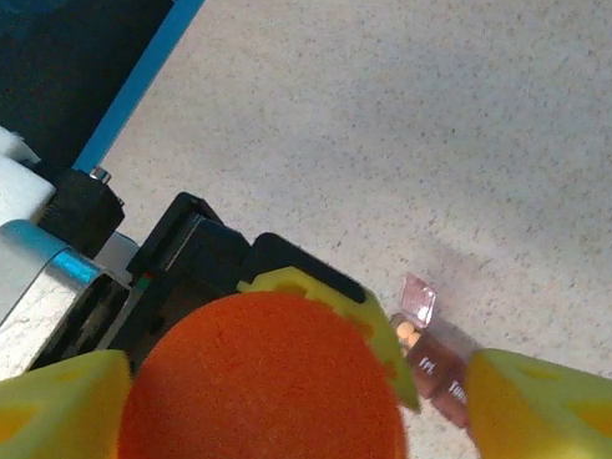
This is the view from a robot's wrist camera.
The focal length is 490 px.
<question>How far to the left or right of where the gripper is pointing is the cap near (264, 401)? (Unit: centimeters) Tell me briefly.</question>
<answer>Probably 0.6 cm left.</answer>
